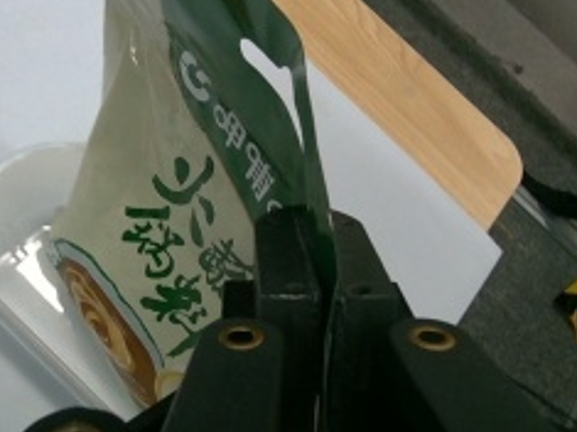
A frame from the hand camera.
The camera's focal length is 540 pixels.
[request] Camera-to-spot at (371, 40) range? Use centimeters. No need to be exact. Format: JSON
[reply] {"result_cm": 36}
[request] Estimate the camera's range to the spot at (119, 246). Use centimeters. No need to be exact. Format: JSON
[reply] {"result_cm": 16}
[request] Quick one: the spot at (116, 315) or the spot at (541, 244), which is farther out from the camera? Format: JSON
[reply] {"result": "spot at (541, 244)"}
[request] If you measured straight from the spot at (526, 283) to the spot at (116, 315) with a ruler, what would you get? Use centimeters. No need to be exact. Format: JSON
[reply] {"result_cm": 109}
[request] How far does the spot at (541, 244) sit from the spot at (62, 60)? Use centimeters. No need to be exact. Format: JSON
[reply] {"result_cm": 112}
[request] Pick the farther one: the spot at (62, 60) or the spot at (435, 187). Format: JSON
[reply] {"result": "spot at (435, 187)"}
